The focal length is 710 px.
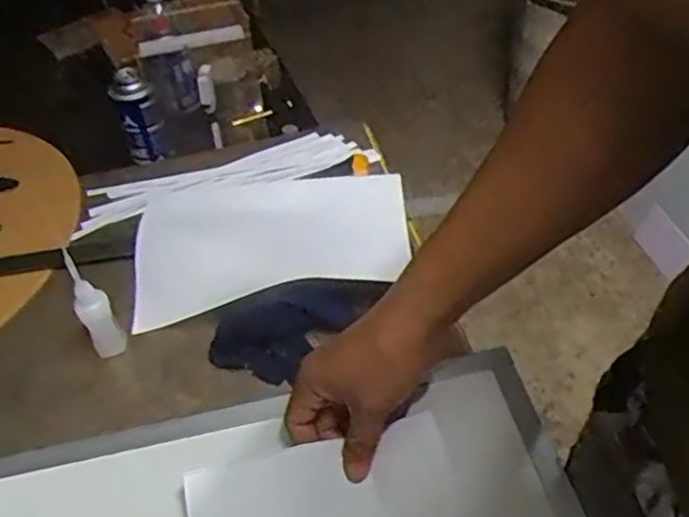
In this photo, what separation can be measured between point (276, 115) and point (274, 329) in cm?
64.3

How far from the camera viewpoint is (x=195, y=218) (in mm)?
741

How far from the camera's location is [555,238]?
1.478 ft

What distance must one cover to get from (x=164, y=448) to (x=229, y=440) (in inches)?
1.97

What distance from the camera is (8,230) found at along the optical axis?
74.2 cm

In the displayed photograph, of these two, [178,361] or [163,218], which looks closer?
[178,361]

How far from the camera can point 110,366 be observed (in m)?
0.63

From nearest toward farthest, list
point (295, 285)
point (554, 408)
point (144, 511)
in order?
point (144, 511)
point (295, 285)
point (554, 408)

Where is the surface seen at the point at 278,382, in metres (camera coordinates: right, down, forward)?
(-0.057, 0.107, 0.610)

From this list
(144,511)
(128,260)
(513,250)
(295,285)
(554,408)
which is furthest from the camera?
(554,408)

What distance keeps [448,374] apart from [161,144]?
24.18 inches

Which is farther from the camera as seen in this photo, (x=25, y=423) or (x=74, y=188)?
(x=74, y=188)

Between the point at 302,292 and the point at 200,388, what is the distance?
0.12 m

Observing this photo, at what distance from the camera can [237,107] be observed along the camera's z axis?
3.719 ft

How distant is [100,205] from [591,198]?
539 millimetres

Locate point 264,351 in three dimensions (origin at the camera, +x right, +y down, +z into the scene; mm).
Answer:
(-70, 82, 622)

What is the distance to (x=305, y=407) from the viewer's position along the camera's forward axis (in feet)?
1.67

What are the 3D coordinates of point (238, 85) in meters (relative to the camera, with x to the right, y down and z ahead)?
(-0.166, -0.269, 1.100)

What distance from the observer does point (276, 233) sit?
0.76 m

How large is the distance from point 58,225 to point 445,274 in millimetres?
476

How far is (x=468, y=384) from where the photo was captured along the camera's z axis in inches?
22.58

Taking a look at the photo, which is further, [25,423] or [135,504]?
[25,423]

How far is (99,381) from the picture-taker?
0.63m
